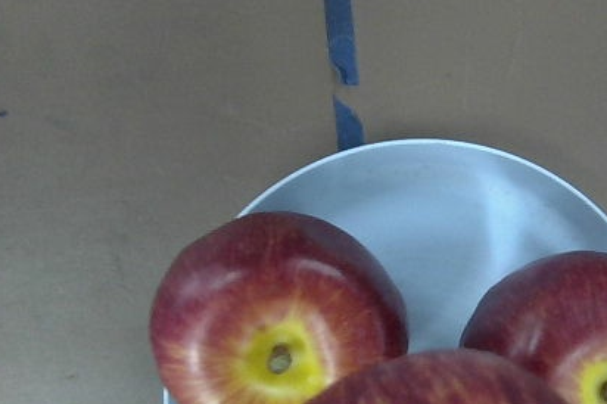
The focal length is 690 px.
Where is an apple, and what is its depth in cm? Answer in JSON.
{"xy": [273, 307], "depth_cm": 19.1}
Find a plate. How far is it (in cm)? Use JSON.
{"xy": [453, 214], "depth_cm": 25.7}
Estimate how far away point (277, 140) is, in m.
0.259
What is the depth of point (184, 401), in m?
0.195
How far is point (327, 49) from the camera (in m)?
0.257
